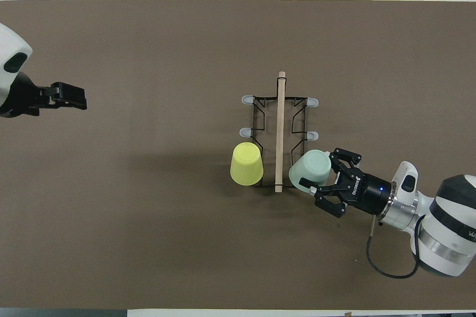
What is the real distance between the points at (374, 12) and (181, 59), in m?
0.528
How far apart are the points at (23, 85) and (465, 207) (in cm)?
69.1
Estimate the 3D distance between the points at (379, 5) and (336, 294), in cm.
75.1
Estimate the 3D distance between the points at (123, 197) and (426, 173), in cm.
76.5
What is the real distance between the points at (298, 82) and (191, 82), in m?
0.282
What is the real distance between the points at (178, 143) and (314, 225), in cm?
40.3
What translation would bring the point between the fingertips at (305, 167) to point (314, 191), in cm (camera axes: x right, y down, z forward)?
1.6, 4.5, -3.1
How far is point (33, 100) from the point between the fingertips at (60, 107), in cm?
12.1
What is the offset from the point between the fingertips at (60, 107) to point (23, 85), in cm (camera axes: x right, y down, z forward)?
3.3, -1.8, -13.6
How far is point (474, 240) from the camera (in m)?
0.536
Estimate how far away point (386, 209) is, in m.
0.655
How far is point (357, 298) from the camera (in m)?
0.813
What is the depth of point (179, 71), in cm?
88.0
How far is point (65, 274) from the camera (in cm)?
81.4
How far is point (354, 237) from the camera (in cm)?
83.4
